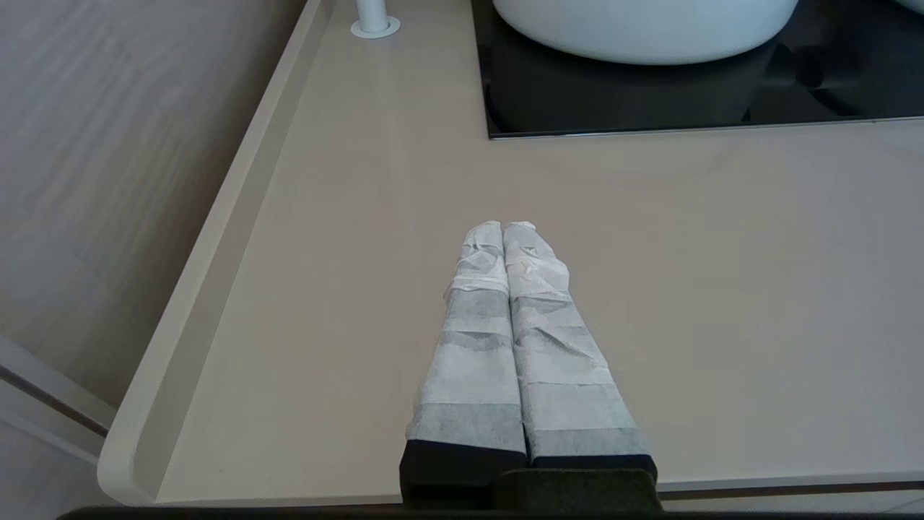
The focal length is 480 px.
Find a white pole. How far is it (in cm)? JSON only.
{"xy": [377, 24], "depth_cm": 52.7}
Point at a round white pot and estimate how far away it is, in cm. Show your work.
Location: (626, 31)
Opposite edges: (520, 32), (777, 32)
Span in pixels = 777 - 520 = 257 px
Real span ≈ 24.9 cm
Depth = focal length * real span / span in pixels = 480 * 24.9 / 257 = 46.5 cm
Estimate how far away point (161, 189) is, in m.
0.339
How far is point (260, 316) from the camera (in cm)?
29.7
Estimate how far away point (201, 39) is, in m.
0.390
